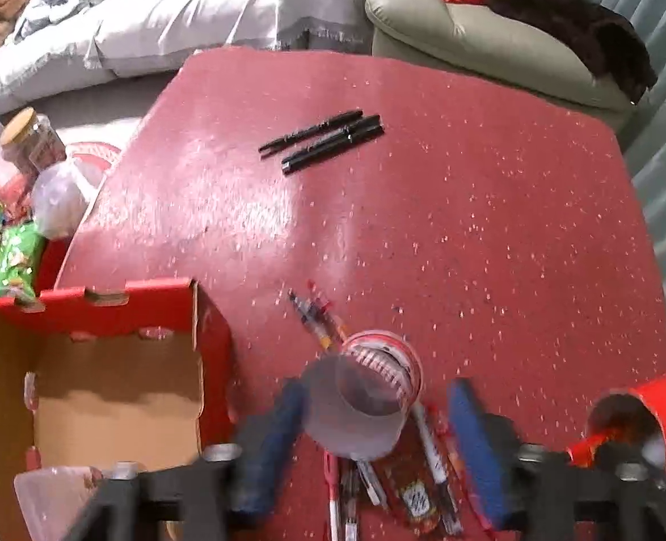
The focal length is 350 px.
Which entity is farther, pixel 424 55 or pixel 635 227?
pixel 424 55

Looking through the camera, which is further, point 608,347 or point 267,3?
point 267,3

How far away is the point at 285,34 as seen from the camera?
0.872 meters

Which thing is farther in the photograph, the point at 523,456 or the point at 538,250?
the point at 538,250

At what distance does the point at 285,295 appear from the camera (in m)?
0.304

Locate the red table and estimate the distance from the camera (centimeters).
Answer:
(487, 246), 32.9 centimeters

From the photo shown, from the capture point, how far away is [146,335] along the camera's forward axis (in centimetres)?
28.1

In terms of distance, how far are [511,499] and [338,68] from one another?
0.527 meters

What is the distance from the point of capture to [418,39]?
0.754m

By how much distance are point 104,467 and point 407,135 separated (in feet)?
1.557

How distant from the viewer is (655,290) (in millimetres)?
313

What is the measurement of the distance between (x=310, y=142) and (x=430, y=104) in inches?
7.00

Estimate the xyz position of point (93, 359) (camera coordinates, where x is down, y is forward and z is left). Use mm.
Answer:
(78, 268, 230)

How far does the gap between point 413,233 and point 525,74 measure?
808mm

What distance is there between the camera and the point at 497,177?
37.1cm

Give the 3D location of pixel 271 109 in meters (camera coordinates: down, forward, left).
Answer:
(-0.206, 0.410, 0.083)

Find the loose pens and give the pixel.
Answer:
(433,460)

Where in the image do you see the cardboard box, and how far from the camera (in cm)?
[108, 298], 21.9 cm

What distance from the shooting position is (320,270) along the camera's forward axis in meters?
0.315

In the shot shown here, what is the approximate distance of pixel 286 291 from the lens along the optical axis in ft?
1.003

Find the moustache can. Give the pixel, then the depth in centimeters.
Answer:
(357, 417), 16.3 centimeters
